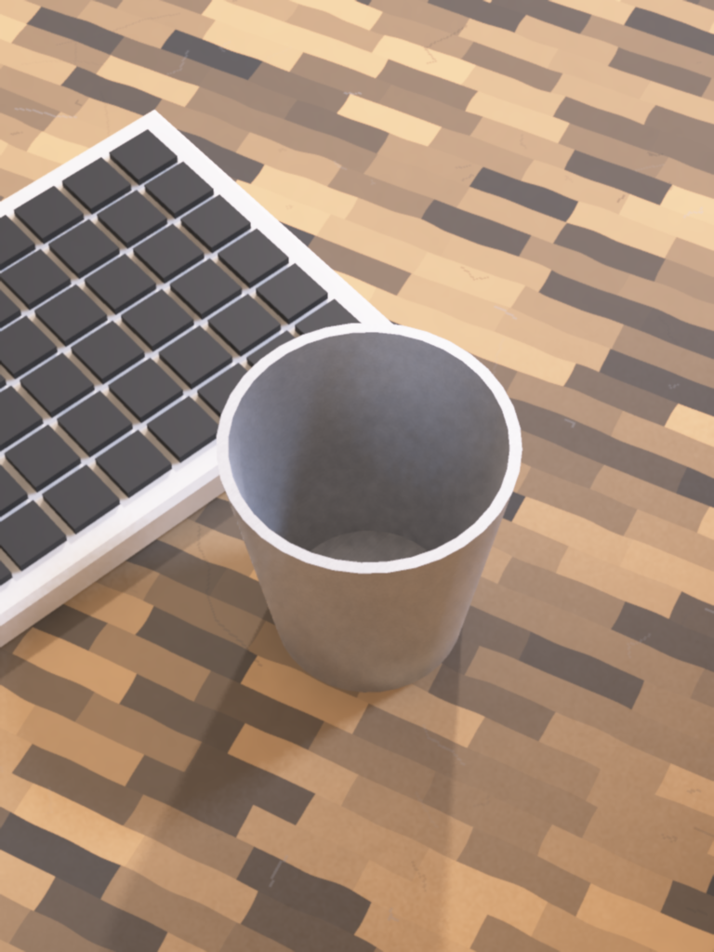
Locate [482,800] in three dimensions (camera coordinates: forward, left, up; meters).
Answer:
(0.546, -0.034, -0.088)

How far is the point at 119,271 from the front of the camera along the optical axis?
0.630 m

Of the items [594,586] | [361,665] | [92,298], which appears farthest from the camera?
[92,298]

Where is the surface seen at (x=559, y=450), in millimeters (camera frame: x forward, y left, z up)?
(611, -61, 8)

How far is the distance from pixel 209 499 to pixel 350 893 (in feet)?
0.426

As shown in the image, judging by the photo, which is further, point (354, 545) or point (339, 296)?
point (339, 296)

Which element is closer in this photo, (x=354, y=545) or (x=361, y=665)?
(x=361, y=665)

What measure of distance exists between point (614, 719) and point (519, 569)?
0.055 meters

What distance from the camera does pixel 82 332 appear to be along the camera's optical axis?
617 millimetres

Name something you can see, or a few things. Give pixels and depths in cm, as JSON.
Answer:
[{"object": "cup", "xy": [368, 490], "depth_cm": 57.7}]

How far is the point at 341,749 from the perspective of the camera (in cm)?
55.5

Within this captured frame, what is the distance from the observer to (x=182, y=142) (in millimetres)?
664

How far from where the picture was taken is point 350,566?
1.610 feet

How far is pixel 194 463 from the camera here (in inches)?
23.31

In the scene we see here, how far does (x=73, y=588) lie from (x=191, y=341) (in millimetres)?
87

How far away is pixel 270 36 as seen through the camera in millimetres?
712

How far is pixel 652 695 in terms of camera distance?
56.4cm
